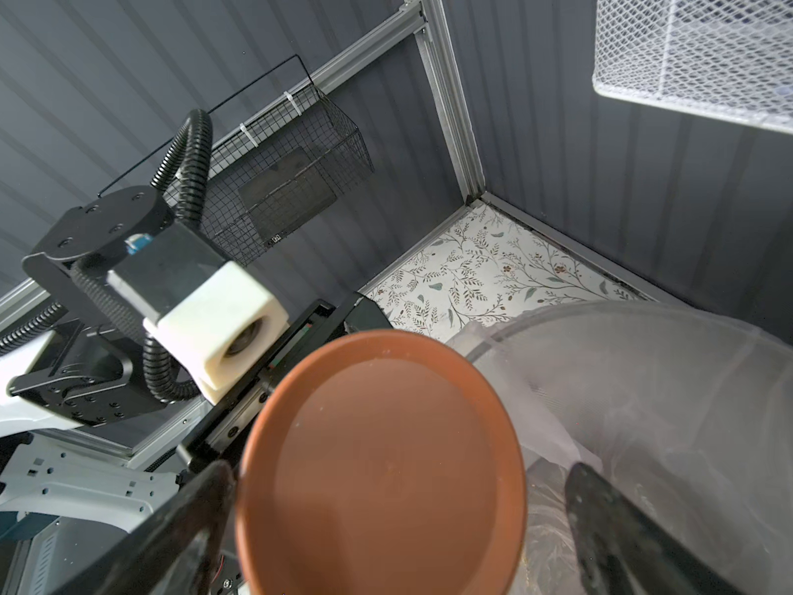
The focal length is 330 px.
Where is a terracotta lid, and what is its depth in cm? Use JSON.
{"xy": [381, 486], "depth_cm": 9.0}
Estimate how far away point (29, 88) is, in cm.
42.6
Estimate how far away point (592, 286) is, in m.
0.558
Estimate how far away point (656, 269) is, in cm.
50.9
